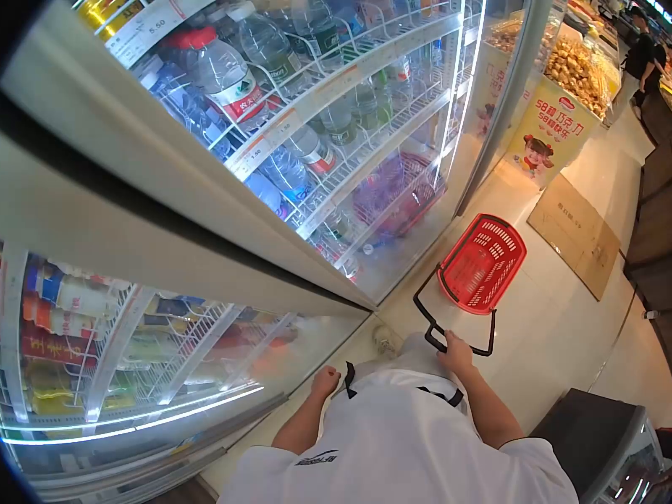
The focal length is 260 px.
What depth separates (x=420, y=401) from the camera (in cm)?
35.9

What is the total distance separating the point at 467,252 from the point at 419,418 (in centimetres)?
123.0

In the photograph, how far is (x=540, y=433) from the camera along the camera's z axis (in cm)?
108.0

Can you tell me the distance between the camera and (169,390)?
56.4cm

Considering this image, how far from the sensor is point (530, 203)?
1348mm

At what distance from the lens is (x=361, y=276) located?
1.117 m

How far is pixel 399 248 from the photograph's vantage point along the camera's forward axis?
1.222 meters

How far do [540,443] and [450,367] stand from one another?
348mm

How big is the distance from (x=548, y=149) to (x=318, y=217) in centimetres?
152.8

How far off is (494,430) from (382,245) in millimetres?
873

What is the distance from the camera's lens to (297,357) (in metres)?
1.086

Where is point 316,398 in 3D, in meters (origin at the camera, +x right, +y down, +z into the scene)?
(-0.055, 0.372, 0.580)

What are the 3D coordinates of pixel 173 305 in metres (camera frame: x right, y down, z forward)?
(-0.377, 0.121, 0.502)

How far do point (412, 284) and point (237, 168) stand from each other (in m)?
1.288

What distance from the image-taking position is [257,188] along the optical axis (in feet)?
1.532

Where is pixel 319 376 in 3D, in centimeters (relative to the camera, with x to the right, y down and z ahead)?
(-5.3, 36.7, 70.3)

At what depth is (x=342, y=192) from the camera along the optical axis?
58.8 cm
